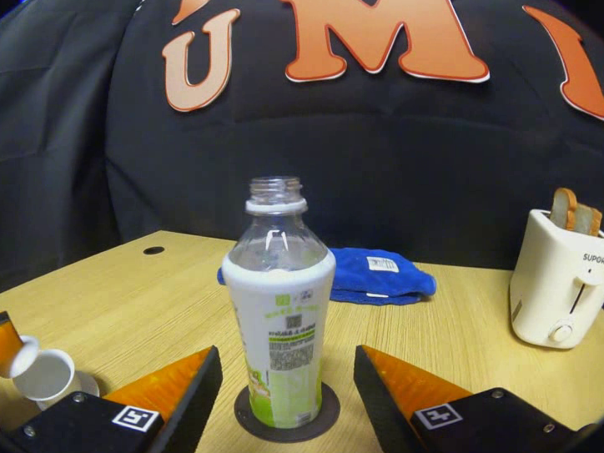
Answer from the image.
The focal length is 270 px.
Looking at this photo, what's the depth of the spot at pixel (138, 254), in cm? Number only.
58.3
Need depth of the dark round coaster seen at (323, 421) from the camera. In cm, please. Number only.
17.3
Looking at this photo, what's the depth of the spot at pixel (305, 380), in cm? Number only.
14.9
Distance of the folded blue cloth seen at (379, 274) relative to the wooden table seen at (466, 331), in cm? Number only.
17.3
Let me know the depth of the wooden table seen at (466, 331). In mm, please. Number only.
285
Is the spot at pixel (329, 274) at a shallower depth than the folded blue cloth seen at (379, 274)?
Yes
